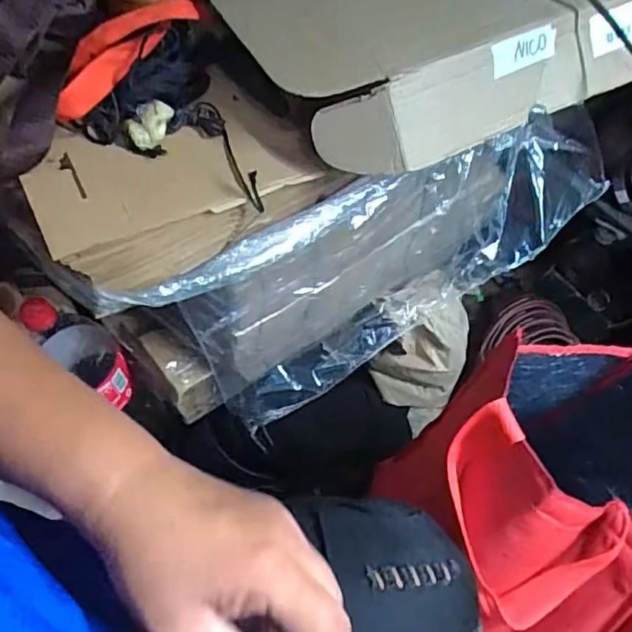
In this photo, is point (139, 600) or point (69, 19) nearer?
point (139, 600)

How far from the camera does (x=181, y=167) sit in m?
0.468

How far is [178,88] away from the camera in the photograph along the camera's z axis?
485 millimetres

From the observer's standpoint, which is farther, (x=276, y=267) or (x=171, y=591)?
(x=276, y=267)

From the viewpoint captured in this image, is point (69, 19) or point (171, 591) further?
point (69, 19)

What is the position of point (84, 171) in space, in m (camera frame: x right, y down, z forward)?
(-0.182, -0.113, 0.461)

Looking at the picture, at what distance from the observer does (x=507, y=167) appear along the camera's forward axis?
2.019 ft

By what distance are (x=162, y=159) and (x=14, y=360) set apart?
0.741 feet

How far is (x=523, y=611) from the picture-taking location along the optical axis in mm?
464

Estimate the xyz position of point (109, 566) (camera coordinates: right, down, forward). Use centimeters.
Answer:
(-8.9, 10.8, 25.4)

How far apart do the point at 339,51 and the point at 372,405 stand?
0.497 metres

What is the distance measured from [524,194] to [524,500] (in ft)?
1.096

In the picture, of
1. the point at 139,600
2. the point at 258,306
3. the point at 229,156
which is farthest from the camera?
the point at 258,306

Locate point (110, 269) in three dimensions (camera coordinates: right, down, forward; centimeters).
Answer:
(-15.3, -3.4, 44.0)

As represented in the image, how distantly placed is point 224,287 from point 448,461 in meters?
0.222

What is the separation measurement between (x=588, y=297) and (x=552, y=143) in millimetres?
301

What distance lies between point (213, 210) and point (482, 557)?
340 mm

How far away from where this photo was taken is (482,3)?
1.650ft

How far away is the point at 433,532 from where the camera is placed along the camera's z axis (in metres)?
0.406

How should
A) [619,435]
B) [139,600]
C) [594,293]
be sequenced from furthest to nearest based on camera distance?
[594,293], [619,435], [139,600]

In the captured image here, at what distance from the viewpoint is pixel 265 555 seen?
25.5cm

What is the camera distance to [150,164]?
1.522 ft

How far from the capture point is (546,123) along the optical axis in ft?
1.987
